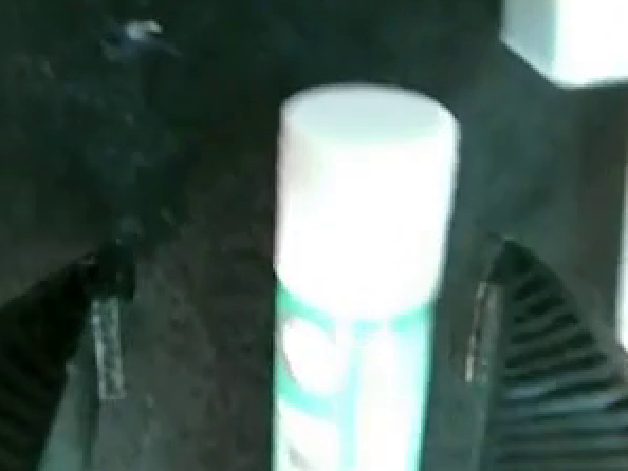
Compare pixel (x=231, y=224) with the white glue stick seen at (x=360, y=235): which one is closer to the camera? The white glue stick seen at (x=360, y=235)
What distance separates pixel (x=402, y=15) from the camera, in cm? Round it. Around 14 centimeters
Pixel (x=612, y=100) is how far from the white glue stick seen at (x=360, y=235), in cm? Round it. Around 6 centimeters
Let me know the depth of pixel (x=612, y=100). I need it in cm. Round it. Around 16 centimeters
How far is pixel (x=134, y=389) from me, looking through this camera, in cm? Round it. Around 16 centimeters
Find the distance between pixel (x=113, y=218) and the camera. I need it in cm. Round it. Around 15 centimeters
